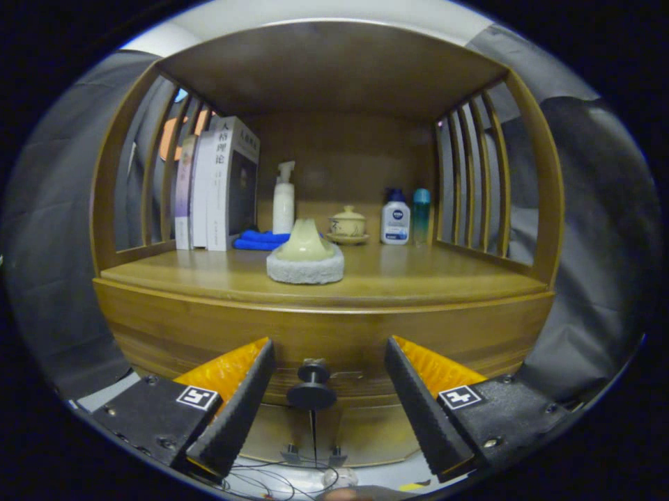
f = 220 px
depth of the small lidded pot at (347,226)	422 mm
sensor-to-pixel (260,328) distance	150 mm
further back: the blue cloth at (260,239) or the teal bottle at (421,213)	the teal bottle
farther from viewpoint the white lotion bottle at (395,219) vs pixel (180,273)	the white lotion bottle at (395,219)
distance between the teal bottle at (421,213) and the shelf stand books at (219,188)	398 mm
